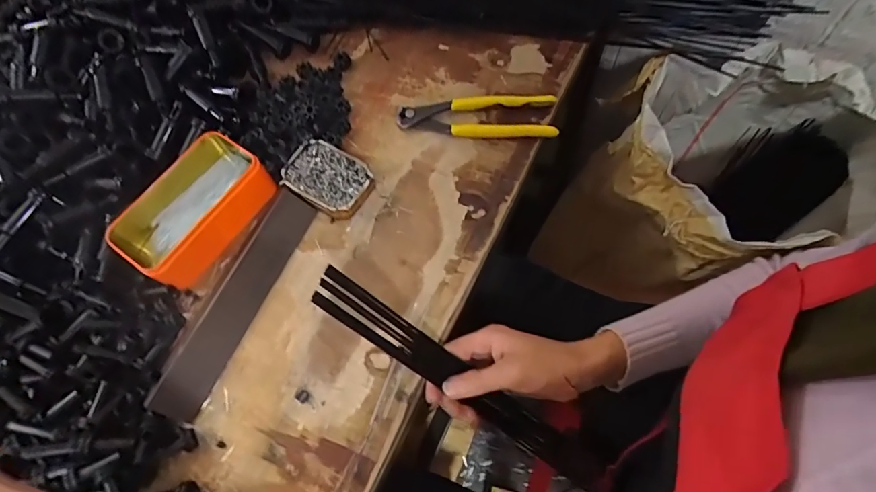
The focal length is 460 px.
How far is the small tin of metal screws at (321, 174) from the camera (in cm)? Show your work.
Edges: (292, 153), (364, 200)
Physical size across the line of sight ≈ 8.7 cm
Apparent size = √((364 − 292)² + (200 − 153)²) = 86 px
Depth = focal length × physical size ÷ apparent size = 460 × 8.7 ÷ 86 = 46.5 cm
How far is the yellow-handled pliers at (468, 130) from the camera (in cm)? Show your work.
Edges: (400, 128), (557, 128)
Physical size across the line of sight ≈ 16.5 cm
Apparent size = 557 − 400 = 157 px
Depth = focal length × physical size ÷ apparent size = 460 × 16.5 ÷ 157 = 48.3 cm
